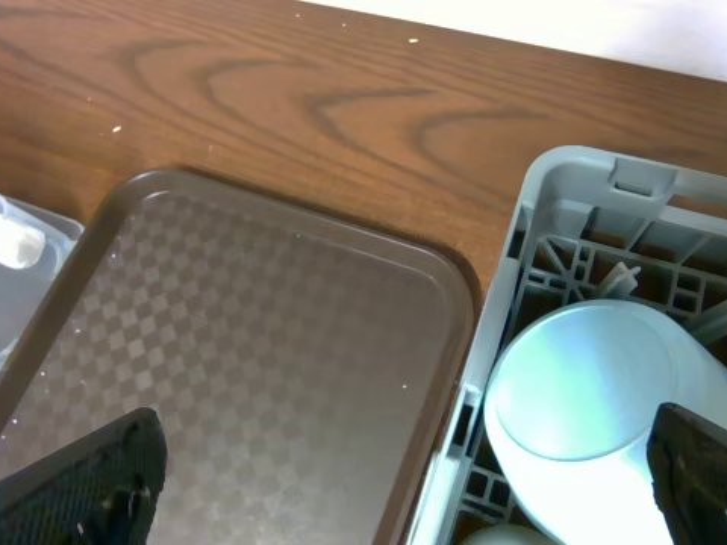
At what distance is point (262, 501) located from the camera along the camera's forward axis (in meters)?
0.313

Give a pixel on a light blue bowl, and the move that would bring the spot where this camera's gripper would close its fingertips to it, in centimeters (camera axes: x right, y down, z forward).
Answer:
[600, 401], offset (9.2, 1.9, 10.1)

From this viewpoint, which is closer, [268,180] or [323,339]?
[323,339]

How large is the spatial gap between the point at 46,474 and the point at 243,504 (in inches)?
10.76

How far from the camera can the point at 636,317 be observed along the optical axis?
8.28 inches

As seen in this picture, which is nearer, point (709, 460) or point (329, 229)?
point (709, 460)

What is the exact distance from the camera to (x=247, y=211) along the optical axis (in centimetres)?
38.0

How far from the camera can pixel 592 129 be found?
13.73 inches

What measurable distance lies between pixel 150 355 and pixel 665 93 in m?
0.422

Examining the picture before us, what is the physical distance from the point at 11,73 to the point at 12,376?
300 mm

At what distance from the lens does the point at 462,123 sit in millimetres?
371

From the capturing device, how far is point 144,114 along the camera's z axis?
0.434 meters

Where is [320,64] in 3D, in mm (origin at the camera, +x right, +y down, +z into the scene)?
(-35, -174, 413)

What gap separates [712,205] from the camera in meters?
0.249

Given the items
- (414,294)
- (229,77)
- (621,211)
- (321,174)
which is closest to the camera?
(621,211)

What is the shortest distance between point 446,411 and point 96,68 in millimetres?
437

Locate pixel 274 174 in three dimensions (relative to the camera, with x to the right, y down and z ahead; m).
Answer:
(-0.068, -0.076, 0.387)

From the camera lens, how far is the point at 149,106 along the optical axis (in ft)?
1.429
